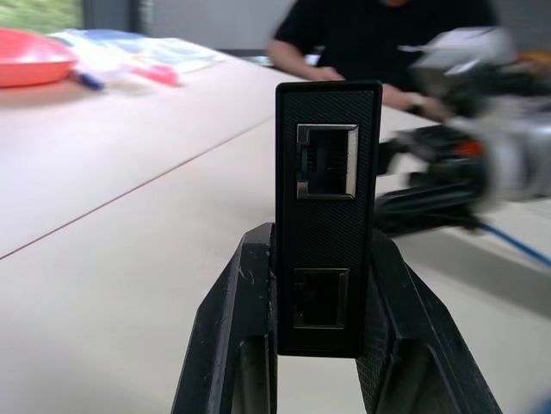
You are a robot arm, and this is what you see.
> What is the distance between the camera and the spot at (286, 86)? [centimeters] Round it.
7 cm
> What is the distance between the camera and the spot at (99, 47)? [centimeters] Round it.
54 cm
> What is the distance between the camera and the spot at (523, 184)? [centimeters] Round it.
21 cm
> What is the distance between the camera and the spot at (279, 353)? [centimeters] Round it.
8 cm
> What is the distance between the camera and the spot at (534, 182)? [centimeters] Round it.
21 cm
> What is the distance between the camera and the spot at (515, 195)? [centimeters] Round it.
21 cm
